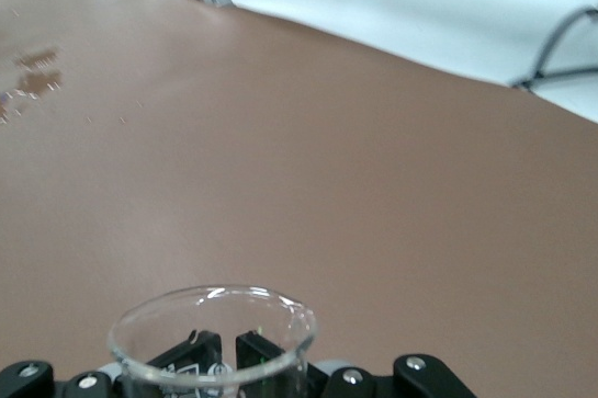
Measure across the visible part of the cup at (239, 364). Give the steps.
Actual span ≈ 4.7 cm
Edges: (120, 364), (306, 364)
Span in pixels = 306 − 120 = 186 px
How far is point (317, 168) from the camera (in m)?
0.33
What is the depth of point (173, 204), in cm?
33.2
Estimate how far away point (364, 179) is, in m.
0.32
